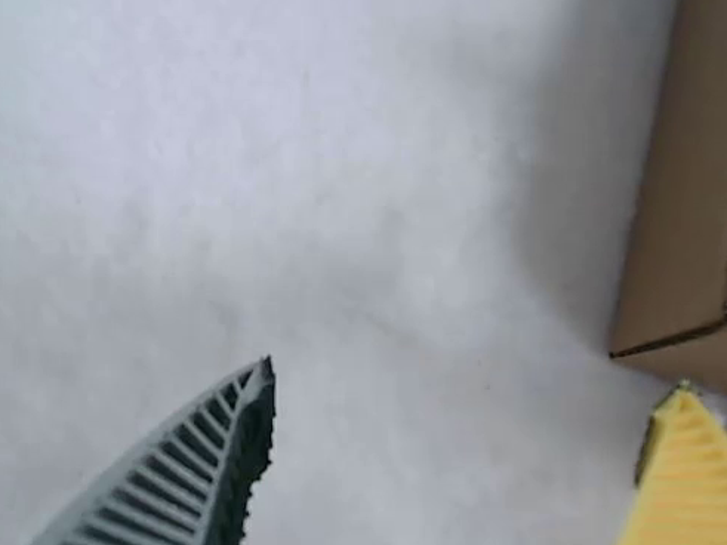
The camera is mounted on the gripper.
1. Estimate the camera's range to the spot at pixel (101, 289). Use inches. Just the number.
7.2
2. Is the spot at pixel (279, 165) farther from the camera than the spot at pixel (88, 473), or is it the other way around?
spot at pixel (279, 165)
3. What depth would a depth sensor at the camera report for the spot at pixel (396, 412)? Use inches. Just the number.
7.1
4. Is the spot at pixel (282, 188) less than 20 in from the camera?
Yes
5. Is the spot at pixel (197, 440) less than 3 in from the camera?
No
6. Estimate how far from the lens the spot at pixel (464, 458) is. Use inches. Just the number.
7.0
